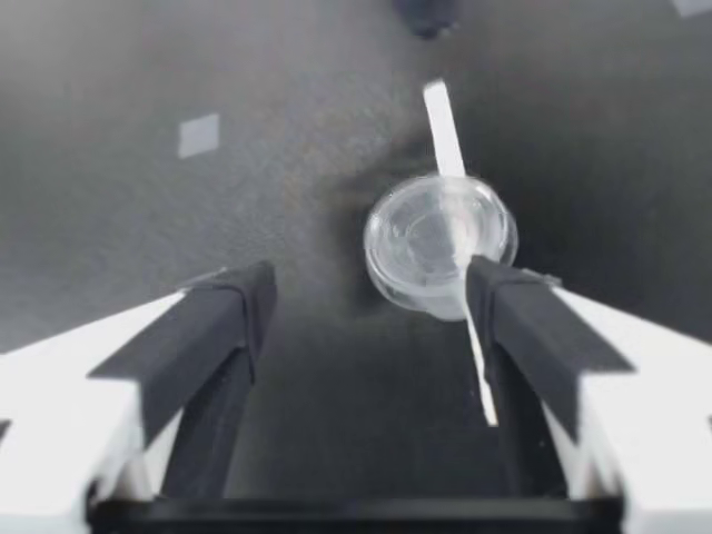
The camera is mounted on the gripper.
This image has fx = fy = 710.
- the spot at pixel column 699, row 268 z distance from camera (centimetres): 20.7
- the spot at pixel column 685, row 298 z distance from camera (centimetres): 20.4
- the spot at pixel column 602, row 167 z distance from camera (centimetres): 23.7
